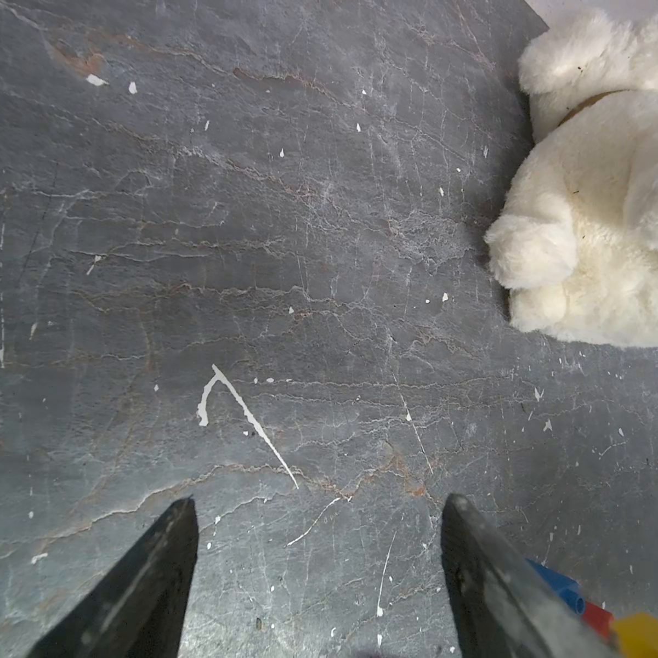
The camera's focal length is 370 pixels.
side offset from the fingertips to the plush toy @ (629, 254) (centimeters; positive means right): 19.2
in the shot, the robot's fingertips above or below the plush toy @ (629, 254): below
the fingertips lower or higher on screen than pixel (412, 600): higher
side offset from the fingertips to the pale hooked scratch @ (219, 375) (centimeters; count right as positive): -4.6
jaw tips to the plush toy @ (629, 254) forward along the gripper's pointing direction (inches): 6.2
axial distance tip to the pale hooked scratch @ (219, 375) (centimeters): 7.8
